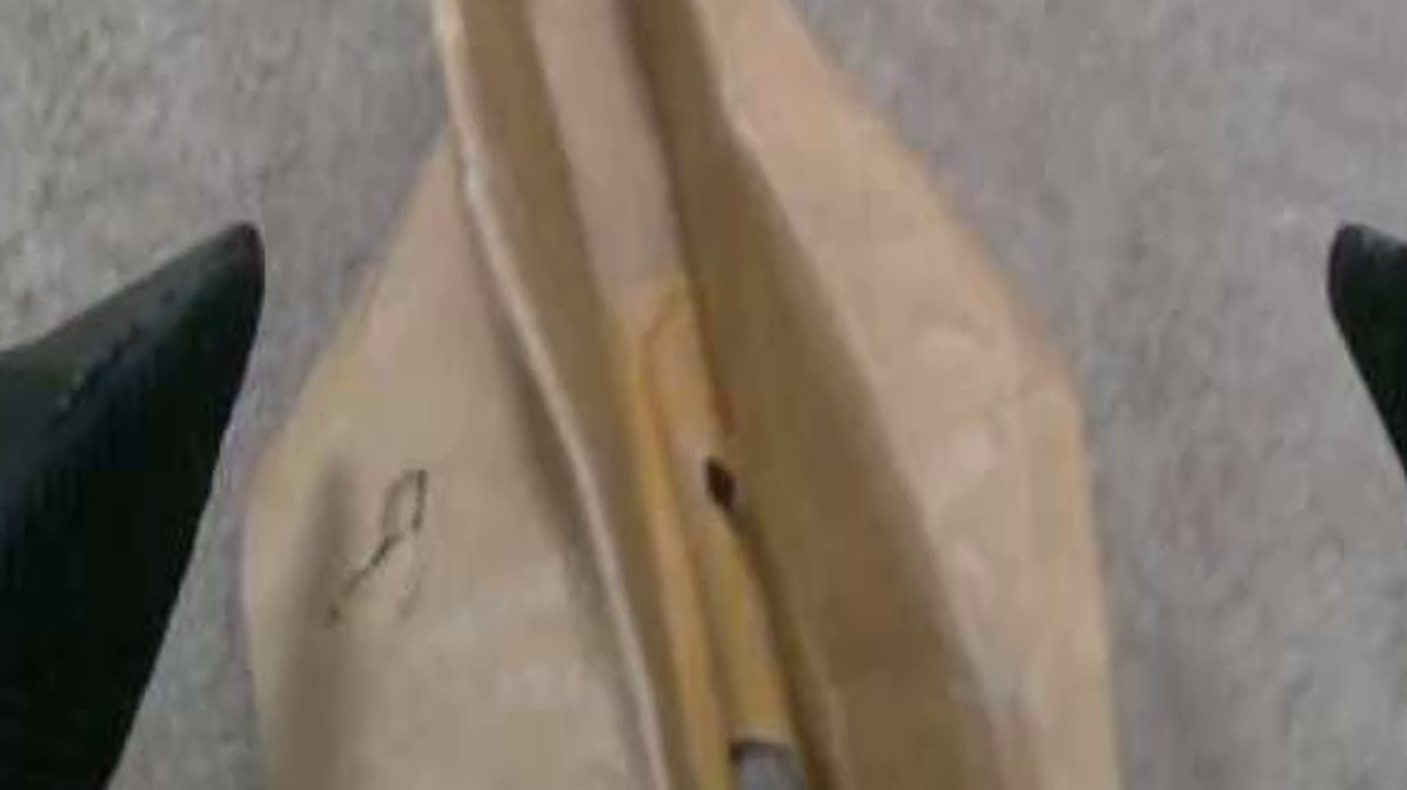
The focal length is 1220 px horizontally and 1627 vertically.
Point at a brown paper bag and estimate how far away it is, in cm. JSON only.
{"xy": [673, 558], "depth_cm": 15.0}
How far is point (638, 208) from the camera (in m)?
0.162
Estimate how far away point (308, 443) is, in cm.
15.0
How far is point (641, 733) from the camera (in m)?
0.134
